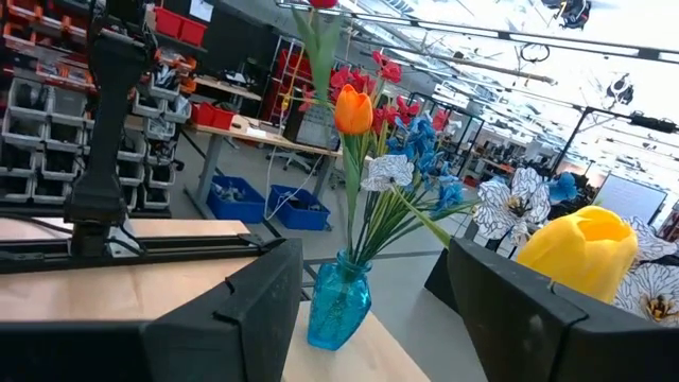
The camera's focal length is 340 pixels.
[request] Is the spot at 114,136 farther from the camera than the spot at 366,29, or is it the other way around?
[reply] The spot at 366,29.
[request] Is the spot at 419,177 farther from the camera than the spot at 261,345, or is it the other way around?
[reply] The spot at 419,177.
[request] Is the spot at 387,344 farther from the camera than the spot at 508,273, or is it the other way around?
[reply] The spot at 387,344.
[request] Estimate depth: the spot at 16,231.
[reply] 63.2 centimetres.
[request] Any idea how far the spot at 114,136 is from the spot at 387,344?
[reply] 56.6 centimetres.
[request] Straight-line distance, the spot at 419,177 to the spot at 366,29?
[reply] 544.7 centimetres.
